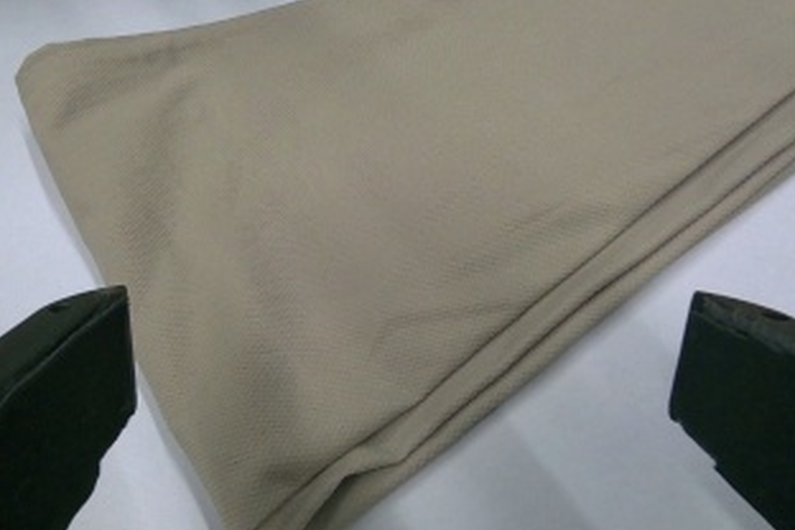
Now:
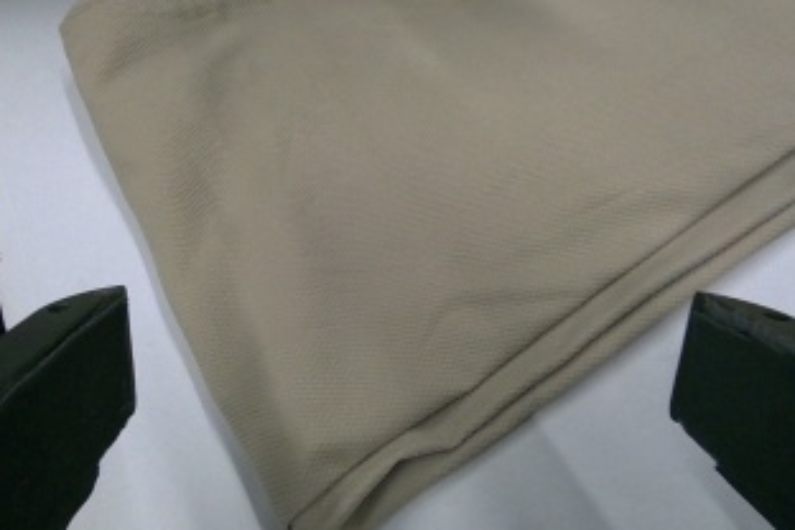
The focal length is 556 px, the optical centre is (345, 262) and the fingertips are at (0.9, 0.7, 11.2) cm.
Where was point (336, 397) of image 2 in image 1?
[285, 419]
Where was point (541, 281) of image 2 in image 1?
[479, 296]
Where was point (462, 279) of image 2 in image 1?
[404, 299]
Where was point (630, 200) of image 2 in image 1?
[561, 214]
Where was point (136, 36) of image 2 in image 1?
[89, 83]
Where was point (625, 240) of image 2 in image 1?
[557, 253]
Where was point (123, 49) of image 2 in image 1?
[77, 96]
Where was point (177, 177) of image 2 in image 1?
[131, 216]
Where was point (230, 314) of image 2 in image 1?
[184, 345]
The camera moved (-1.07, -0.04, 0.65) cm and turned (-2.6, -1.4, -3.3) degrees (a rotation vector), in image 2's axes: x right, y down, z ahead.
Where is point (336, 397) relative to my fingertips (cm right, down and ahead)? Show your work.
In image 1: (285, 419)
Lens distortion: small
Without the rotation = (285, 419) rotated by (2.6, 1.4, 3.3) degrees = (291, 388)
Disparity in x = 291 - 336 = -45 px
Pixels from centre = 291 - 345 = -54 px
Depth = (focal length · move right - pixels from centre · move ahead) / disparity = (556 · (-1.07) - (-54) · 0.65) / (-45) = (-594.92 - (-35.1)) / (-45) = -559.82 / (-45) = 12.4 cm
Right of the camera = (x - centre x) · depth / focal length = (336 - 345) · 12.4 / 556 = -0.2 cm
Down from the camera = (y - centre y) · depth / focal length = (397 - 262) · 12.4 / 556 = 3.0 cm
Offset = (right, down, depth) - fingertips = (-0.2, 3.0, 12.4) - (0.9, 0.7, 11.2) = (-1.1, 2.3, 1.2) cm
Between the fingers? no
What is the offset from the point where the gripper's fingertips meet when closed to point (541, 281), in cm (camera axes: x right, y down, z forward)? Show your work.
In image 1: (479, 296)
Lens distortion: small
Without the rotation = (479, 296) rotated by (2.6, 1.4, 3.3) degrees = (492, 279)
Disparity in x = 492 - 541 = -49 px
Pixels from centre = 492 - 345 = 147 px
Depth = (focal length · move right - pixels from centre · move ahead) / disparity = (556 · (-1.07) - 147 · 0.65) / (-49) = (-594.92 - 95.55) / (-49) = -690.47 / (-49) = 14.1 cm
Right of the camera = (x - centre x) · depth / focal length = (541 - 345) · 14.1 / 556 = 5.0 cm
Down from the camera = (y - centre y) · depth / focal length = (281 - 262) · 14.1 / 556 = 0.5 cm
Offset = (right, down, depth) - fingertips = (5.0, 0.5, 14.1) - (0.9, 0.7, 11.2) = (4.1, -0.2, 2.9) cm
Between the fingers? no
